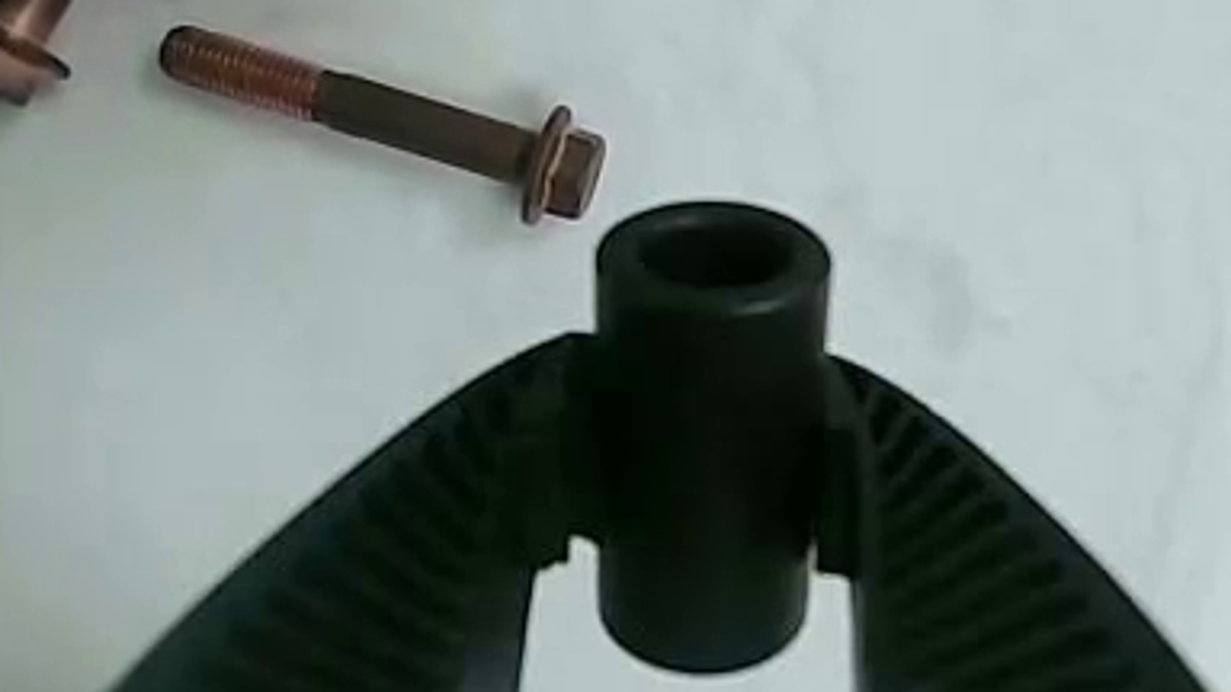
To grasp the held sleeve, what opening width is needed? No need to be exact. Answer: 24 mm
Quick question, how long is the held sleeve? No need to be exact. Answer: 45 mm
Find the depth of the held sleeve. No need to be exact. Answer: 123 mm
